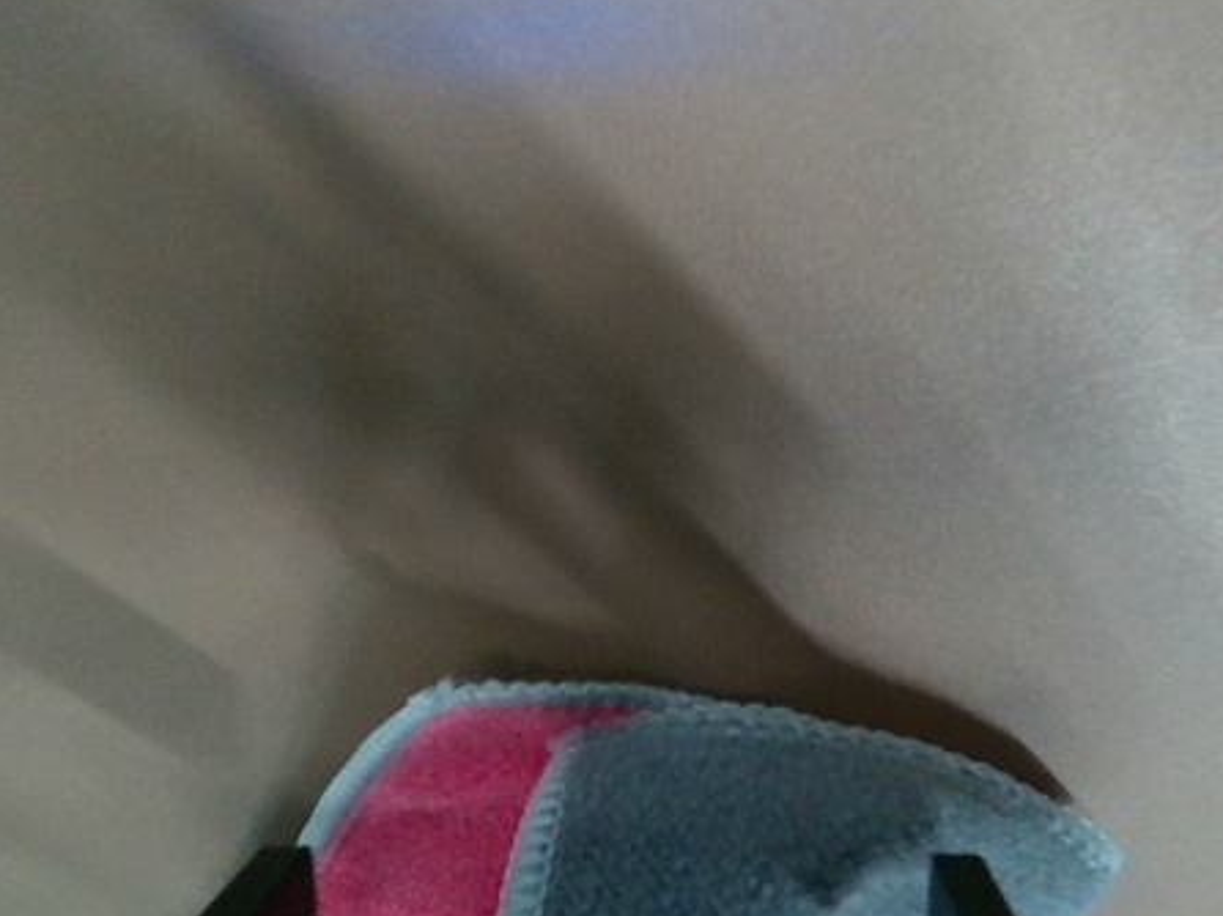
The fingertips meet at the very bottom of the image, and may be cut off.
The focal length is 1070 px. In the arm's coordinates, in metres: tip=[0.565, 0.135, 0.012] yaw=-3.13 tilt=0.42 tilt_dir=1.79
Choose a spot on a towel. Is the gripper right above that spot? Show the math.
Towel: at (643, 903)
Spot straight below the gripper: (633, 878)
Gap right in the picture ≈ 0.000 m
Gap up in the picture ≈ 0.017 m (measured in the arm's xy plane; from this camera angle, the point appears below the landing spot)
Picture right, in the arm's axes = (cos(yaw), sin(yaw)) = (cos(-3.13), sin(-3.13)) = (-1.000, -0.012)
Picture up, in the arm's axes = (-sin(yaw), cos(yaw)) = (0.012, -1.000)
Move = gap right · picture right + gap up · picture up = 0.000 · (-1.000, -0.012) + 0.017 · (0.012, -1.000) = (0.000, -0.017) m
Target = tip + move = (0.565, 0.135) + (0.000, -0.017) = (0.565, 0.118) m
Distance to move = √(0.000² + (-0.017)²) = 0.017 m
Lined up (within 0.02 m)? 0.017 < 0.02, so yes
